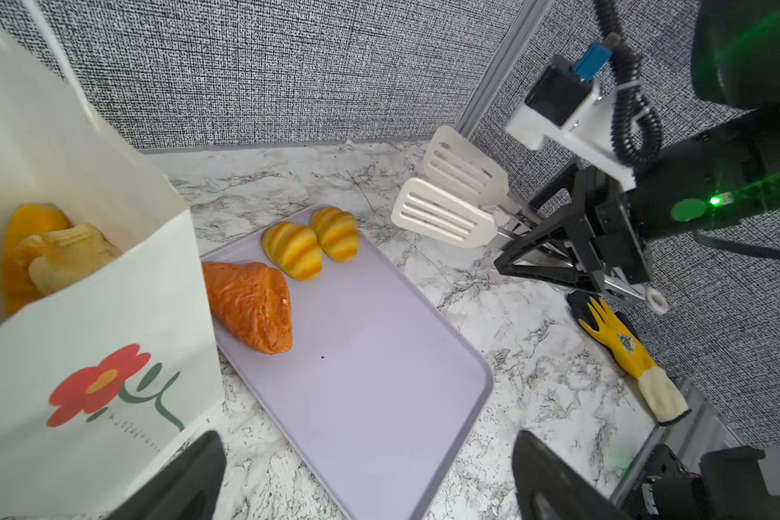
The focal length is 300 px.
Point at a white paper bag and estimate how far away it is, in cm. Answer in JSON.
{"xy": [62, 326], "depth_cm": 9.7}
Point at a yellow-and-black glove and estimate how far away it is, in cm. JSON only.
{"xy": [625, 348], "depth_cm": 53.2}
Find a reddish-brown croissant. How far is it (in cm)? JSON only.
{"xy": [252, 310], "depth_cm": 33.6}
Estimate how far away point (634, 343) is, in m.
0.548
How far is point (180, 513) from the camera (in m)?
0.075
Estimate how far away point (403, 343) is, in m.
0.426
